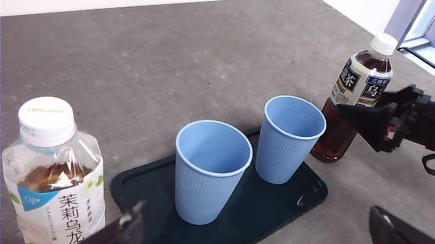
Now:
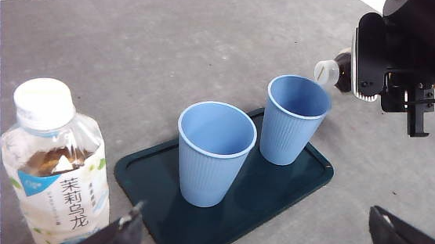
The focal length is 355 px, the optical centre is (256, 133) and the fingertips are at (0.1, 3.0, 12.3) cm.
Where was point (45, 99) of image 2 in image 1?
[49, 118]
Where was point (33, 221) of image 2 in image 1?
[29, 236]
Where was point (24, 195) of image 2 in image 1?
[22, 210]
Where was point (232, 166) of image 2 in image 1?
[227, 184]
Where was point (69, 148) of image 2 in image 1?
[69, 165]
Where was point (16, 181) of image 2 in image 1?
[15, 196]
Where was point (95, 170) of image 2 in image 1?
[93, 187]
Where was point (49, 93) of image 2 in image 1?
[53, 112]
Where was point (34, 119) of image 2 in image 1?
[36, 136]
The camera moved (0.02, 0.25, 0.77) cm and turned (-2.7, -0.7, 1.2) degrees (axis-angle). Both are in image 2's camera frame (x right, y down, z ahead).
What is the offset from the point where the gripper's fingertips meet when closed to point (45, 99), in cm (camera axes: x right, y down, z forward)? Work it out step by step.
In image 1: (49, 118)
Lens distortion: small
Corrected for the turn = (49, 118) rotated by (2.7, 0.7, -1.2) degrees = (54, 106)
Parallax in x = 54 - 45 = 9 px, too small to triangulate
Depth by eye ~ 21.3 cm
Right of the camera ~ -12.5 cm
Down from the camera ~ -2.0 cm
Offset = (right, down, depth) - fingertips = (-12.5, -2.0, 21.3) - (0.1, 3.0, 12.3) = (-12.6, -5.0, 9.0) cm
Between the fingers? no
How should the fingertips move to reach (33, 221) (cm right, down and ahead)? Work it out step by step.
In image 1: (29, 236)
Lens distortion: small
Corrected for the turn = (29, 236) rotated by (2.7, 0.7, -1.2) degrees = (40, 222)
Parallax in x = 40 - 33 = 7 px, too small to triangulate
Depth by eye ~ 26.2 cm
Right of the camera = (x - centre x) * depth / focal length = (33 - 256) * 26.2 / 355 = -16.5 cm
Down from the camera = (y - centre y) * depth / focal length = (221 - 133) * 26.2 / 355 = 6.5 cm
Offset = (right, down, depth) - fingertips = (-16.5, 6.5, 26.2) - (0.1, 3.0, 12.3) = (-16.6, 3.5, 13.9) cm
Between the fingers? no
